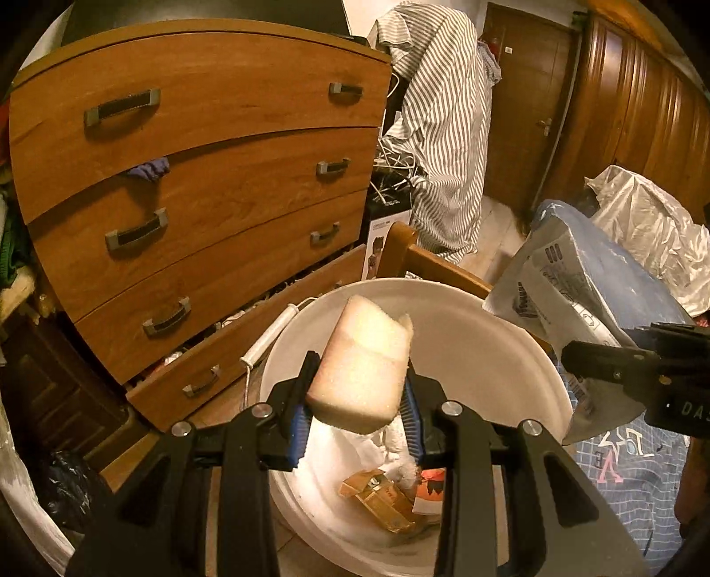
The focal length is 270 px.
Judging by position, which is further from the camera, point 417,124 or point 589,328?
point 417,124

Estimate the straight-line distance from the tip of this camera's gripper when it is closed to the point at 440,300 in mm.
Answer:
146

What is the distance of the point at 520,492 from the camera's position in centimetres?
4.6

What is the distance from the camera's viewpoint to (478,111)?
3.412 ft

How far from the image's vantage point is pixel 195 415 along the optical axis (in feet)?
1.840

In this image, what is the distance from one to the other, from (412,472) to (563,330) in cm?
22.0

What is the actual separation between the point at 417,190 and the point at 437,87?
506 mm

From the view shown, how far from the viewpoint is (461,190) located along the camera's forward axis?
1.135m

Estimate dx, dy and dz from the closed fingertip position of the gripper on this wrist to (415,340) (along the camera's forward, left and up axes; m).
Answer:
(0.143, -0.059, -0.011)

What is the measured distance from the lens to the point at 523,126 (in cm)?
171.8

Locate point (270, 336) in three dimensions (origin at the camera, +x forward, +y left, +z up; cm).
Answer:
(18.3, 6.0, -2.8)

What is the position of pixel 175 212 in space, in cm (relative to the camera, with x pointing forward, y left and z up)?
(32.3, 26.8, 12.2)

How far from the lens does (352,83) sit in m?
0.438

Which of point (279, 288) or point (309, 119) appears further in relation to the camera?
point (279, 288)

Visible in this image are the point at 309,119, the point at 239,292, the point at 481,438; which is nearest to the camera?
the point at 481,438

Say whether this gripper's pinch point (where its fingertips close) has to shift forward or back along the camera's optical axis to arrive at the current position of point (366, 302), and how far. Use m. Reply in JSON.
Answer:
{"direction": "back", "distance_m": 0.021}

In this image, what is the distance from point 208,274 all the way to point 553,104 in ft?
8.902

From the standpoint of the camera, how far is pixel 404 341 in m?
0.103

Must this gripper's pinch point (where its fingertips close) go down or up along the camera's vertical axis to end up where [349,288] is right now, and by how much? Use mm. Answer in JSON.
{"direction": "up", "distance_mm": 41}

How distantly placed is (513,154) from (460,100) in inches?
57.06

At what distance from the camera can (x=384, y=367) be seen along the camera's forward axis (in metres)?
0.091

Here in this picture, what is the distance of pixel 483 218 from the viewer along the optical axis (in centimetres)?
180.9

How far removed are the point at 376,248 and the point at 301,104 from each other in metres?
0.568

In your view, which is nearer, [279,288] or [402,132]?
[279,288]

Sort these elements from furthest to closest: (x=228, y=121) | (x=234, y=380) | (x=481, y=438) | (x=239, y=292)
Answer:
1. (x=234, y=380)
2. (x=239, y=292)
3. (x=228, y=121)
4. (x=481, y=438)

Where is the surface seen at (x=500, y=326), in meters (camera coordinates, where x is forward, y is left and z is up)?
(0.227, -0.132, -0.028)

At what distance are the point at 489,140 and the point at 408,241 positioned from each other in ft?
7.865
